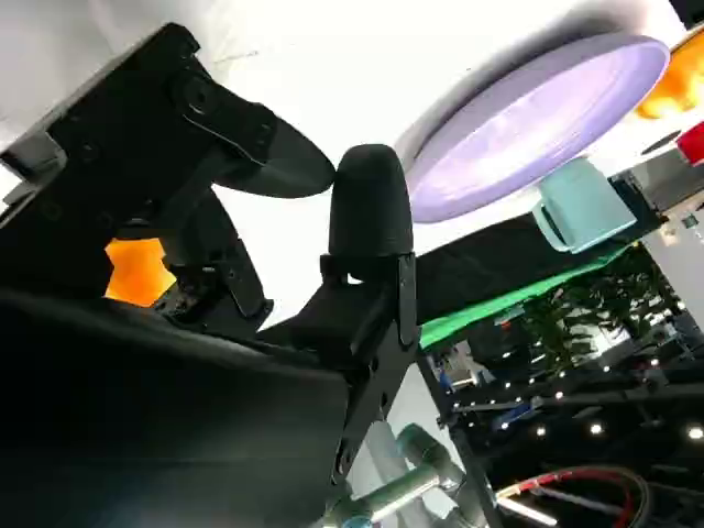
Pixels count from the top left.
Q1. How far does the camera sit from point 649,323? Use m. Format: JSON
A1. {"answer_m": 4.110}

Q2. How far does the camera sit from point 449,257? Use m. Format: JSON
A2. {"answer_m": 0.971}

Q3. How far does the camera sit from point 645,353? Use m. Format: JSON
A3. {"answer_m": 4.416}

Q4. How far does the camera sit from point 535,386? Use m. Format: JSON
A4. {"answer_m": 4.951}

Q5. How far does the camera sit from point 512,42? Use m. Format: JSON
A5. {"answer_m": 0.215}

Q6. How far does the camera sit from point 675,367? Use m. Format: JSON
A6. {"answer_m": 4.226}

